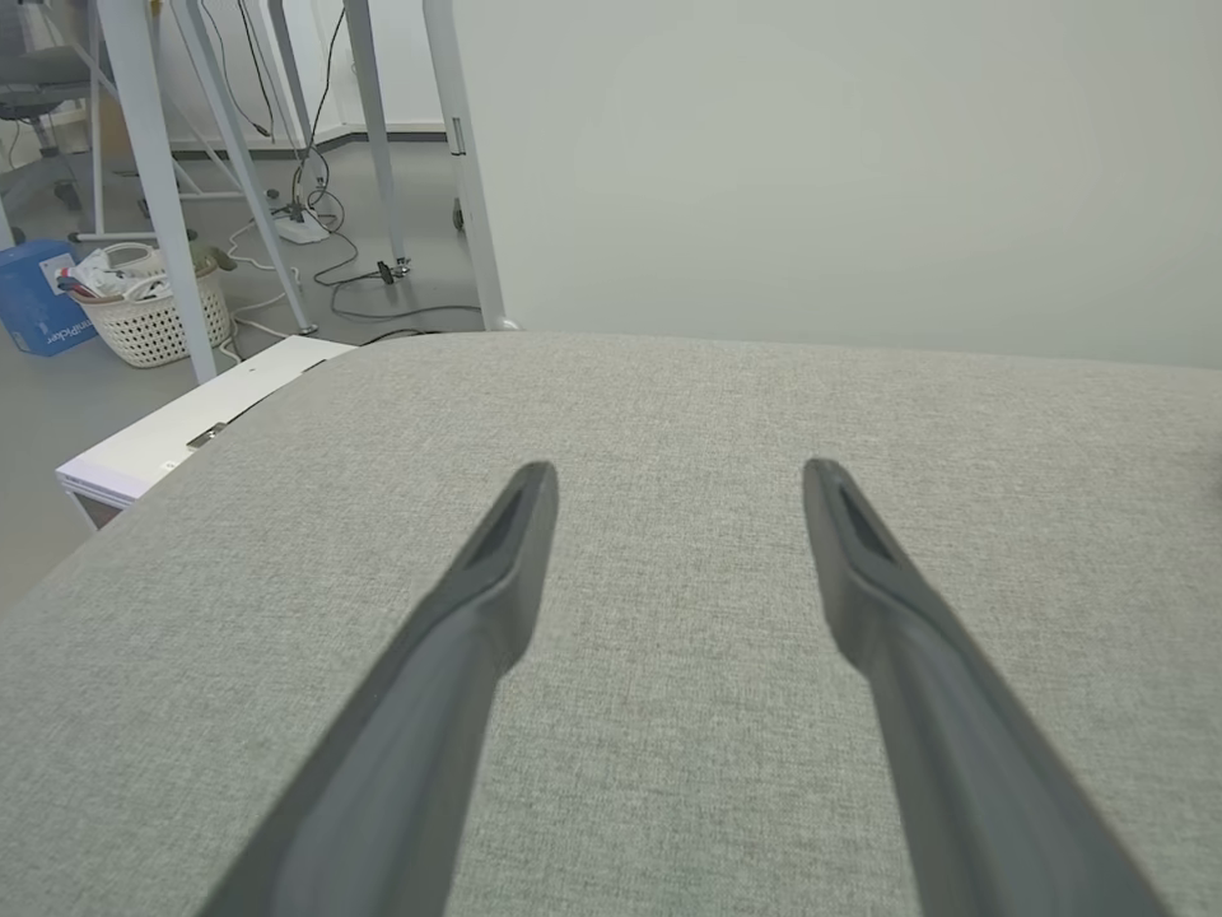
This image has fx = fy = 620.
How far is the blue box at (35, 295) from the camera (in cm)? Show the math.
Actual size ~ 21.2 cm
Edges: (18, 245), (55, 355)
Size in pixels = sqrt((55 - 18)**2 + (355 - 245)**2) = 116 px
Depth = focal length * actual size / size in pixels = 620 * 21.2 / 116 = 113.3 cm
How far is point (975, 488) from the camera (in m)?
0.27
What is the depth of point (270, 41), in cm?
209.9
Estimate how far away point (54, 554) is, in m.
0.76
